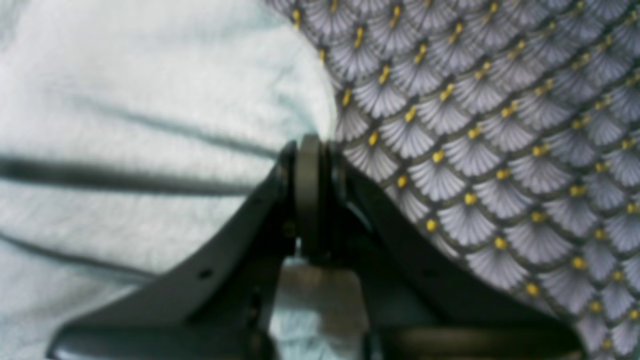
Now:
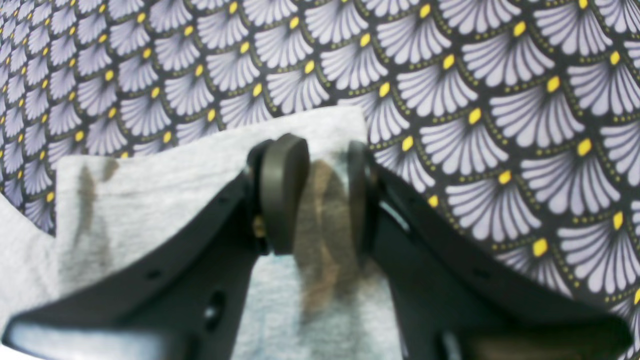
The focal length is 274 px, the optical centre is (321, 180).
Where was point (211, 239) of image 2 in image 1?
on the gripper
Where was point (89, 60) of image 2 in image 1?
out of view
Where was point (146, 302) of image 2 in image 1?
on the gripper
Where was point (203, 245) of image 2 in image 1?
on the gripper
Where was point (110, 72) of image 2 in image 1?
out of view
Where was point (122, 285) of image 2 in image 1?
on the gripper
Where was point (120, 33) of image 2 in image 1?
out of view
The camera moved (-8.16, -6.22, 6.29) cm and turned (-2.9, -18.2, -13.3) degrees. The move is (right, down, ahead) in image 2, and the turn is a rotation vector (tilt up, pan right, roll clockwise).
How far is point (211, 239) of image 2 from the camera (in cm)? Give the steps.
Same point in image 1: it moves with the camera, so can't triangulate
Depth by eye ≈ 6.7 cm
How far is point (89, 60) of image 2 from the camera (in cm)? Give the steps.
Same point in image 1: out of view, so can't triangulate
Depth by eye ≈ 16.4 cm
